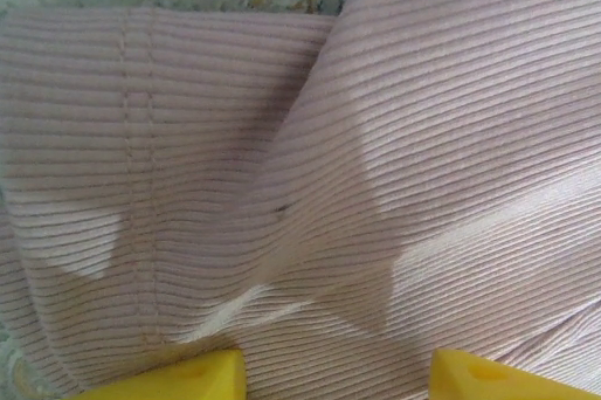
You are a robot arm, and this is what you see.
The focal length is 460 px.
Prompt: How far apart sideways are the gripper tips and the pink ribbed cloth at pixel (450, 164), and in what direction? Report lengths in centimetres. Digits only. Use signs: + is right.
Response: 1.9

Prompt: How far does the camera sit from the pink ribbed cloth at pixel (450, 164)? Report lengths in centimetres. Digits only.
Response: 7.7

